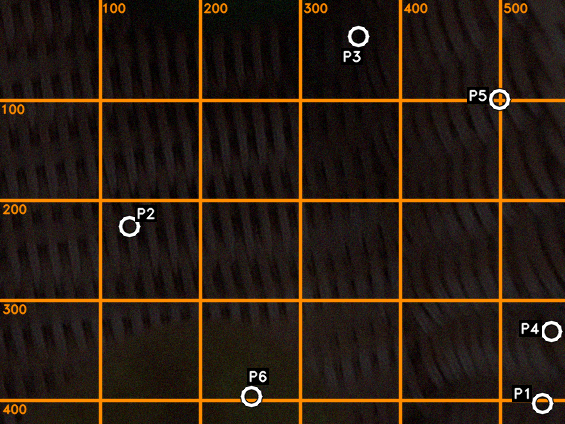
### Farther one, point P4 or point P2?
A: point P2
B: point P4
A

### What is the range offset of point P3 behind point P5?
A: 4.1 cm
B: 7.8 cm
A

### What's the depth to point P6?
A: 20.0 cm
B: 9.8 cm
B

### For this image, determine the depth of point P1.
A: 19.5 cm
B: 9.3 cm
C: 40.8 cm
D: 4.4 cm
A

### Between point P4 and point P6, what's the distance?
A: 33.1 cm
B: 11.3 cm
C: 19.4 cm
B

